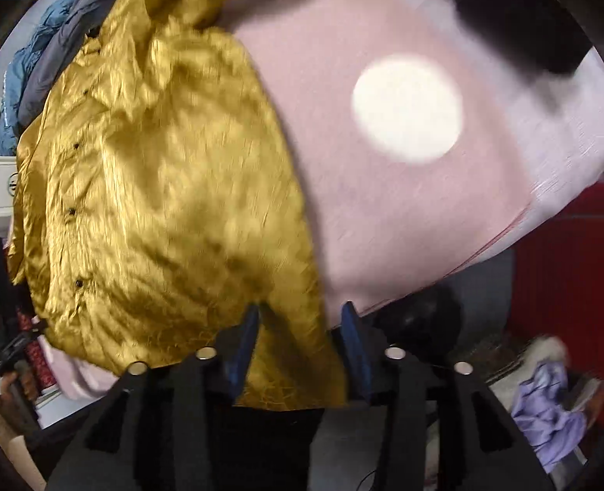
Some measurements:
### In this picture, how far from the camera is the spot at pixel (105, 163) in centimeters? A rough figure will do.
12 cm

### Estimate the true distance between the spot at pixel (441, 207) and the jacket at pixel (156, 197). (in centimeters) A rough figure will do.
17 cm

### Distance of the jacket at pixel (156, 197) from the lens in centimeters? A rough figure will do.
12 cm

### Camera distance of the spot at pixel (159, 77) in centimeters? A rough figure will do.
11 cm

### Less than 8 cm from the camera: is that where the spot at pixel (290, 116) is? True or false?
false

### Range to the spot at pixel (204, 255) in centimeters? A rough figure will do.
13 cm

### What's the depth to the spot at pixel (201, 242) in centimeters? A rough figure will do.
12 cm

